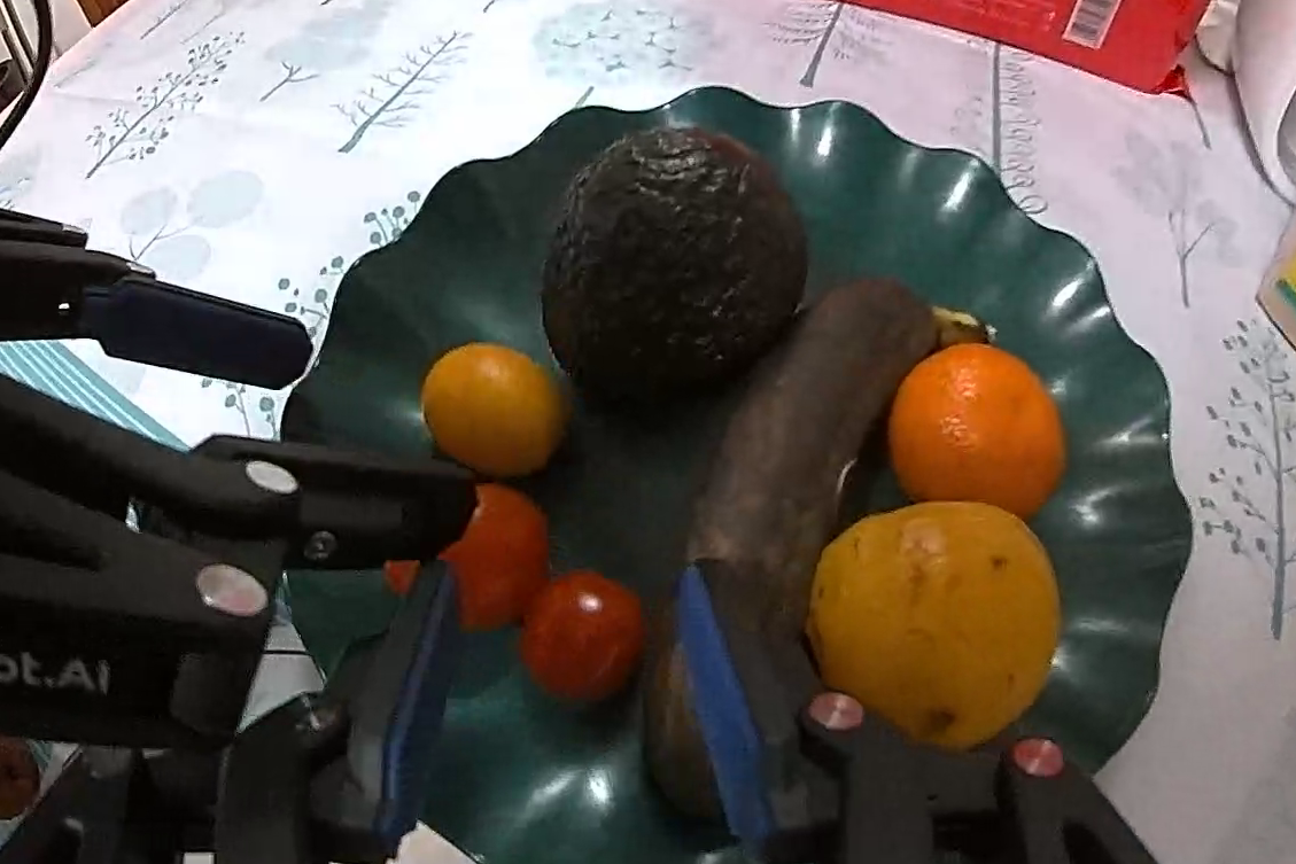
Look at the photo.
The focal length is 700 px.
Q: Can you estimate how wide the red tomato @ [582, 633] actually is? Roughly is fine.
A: 25 mm
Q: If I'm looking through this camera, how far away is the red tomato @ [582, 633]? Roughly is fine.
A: 136 mm
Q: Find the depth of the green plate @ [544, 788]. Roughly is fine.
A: 132 mm
